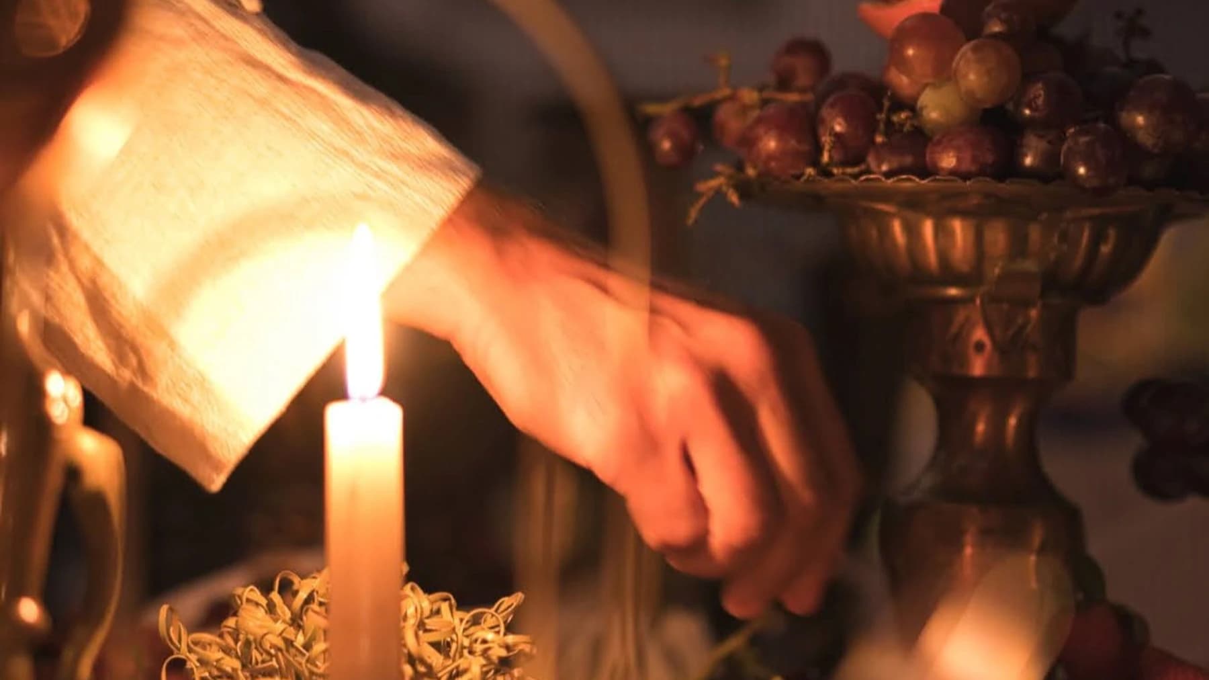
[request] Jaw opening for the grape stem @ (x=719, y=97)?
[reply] 4 millimetres
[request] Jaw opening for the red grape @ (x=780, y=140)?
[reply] 21 millimetres
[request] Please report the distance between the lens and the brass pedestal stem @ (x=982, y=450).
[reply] 642 millimetres
